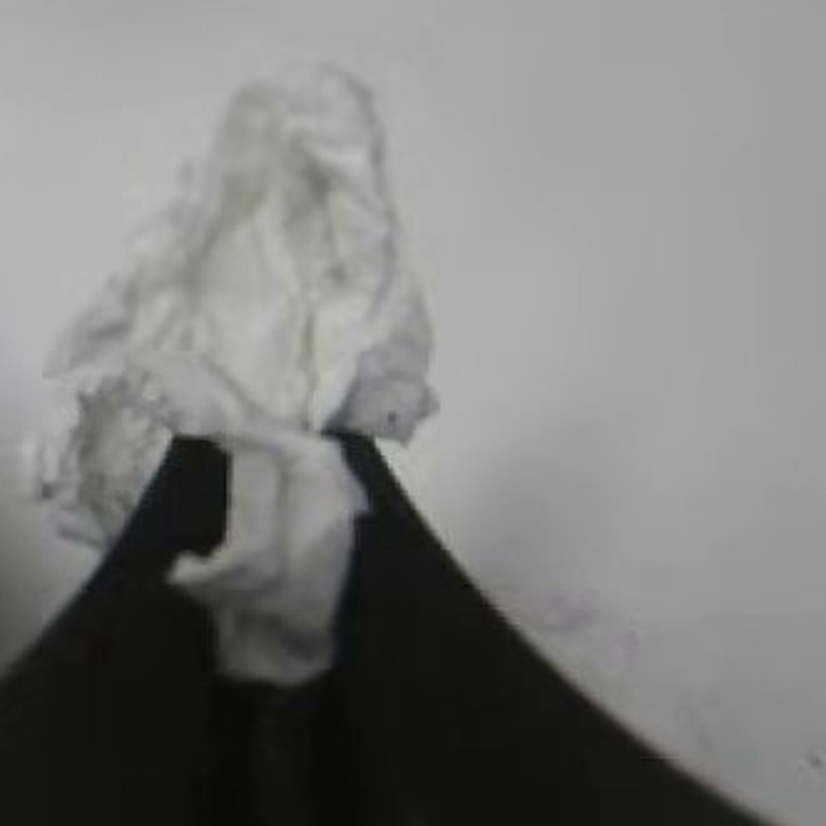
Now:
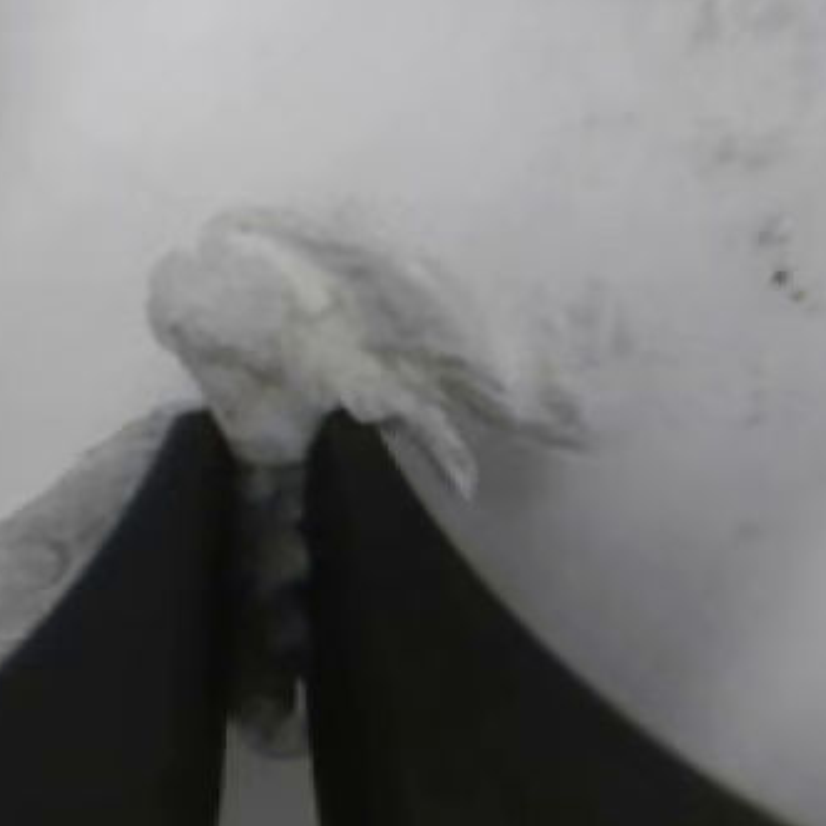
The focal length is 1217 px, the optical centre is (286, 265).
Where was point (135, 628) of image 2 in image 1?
on the gripper
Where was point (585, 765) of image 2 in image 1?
on the gripper
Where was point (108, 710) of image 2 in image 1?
on the gripper
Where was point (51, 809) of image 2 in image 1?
on the gripper
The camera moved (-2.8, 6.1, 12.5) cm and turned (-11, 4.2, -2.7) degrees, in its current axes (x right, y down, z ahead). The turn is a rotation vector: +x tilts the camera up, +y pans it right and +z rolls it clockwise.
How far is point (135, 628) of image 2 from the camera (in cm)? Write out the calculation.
In image 1: it moves with the camera, so can't triangulate
Estimated depth ≈ 8.2 cm
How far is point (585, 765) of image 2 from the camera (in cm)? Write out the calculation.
In image 1: it moves with the camera, so can't triangulate
Estimated depth ≈ 6.6 cm
